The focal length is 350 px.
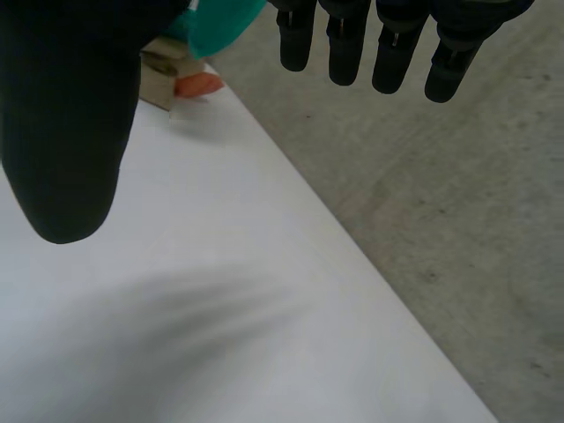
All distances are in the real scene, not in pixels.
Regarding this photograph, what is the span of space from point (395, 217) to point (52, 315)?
0.590m

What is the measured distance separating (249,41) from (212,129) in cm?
39.8

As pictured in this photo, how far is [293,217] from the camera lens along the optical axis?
0.583 m

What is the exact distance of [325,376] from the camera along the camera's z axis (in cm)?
35.1

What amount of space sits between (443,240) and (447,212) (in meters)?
0.050

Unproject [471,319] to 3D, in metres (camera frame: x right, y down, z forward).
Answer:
(0.335, 0.194, 0.601)

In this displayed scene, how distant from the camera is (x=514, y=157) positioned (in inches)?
22.48

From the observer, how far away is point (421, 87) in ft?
2.146

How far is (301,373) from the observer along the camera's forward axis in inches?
13.11

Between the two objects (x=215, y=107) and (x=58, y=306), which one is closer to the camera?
(x=58, y=306)

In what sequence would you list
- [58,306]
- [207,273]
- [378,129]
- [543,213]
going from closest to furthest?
[58,306] → [207,273] → [543,213] → [378,129]

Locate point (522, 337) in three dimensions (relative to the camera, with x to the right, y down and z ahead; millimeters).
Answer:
(396, 210, 560)

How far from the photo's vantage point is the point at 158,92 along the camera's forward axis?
0.517 meters

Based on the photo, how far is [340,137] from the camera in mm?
743

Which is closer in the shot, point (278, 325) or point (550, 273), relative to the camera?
point (278, 325)

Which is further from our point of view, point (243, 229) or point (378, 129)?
point (378, 129)

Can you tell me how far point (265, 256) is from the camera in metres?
0.436

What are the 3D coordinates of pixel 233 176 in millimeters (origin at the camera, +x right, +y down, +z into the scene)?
(-69, -49, 535)

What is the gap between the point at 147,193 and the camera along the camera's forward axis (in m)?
0.369

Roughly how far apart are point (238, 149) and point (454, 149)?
389mm

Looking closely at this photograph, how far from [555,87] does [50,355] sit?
722 mm

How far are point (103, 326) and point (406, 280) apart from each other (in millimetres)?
562

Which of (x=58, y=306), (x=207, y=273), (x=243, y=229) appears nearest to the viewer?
(x=58, y=306)
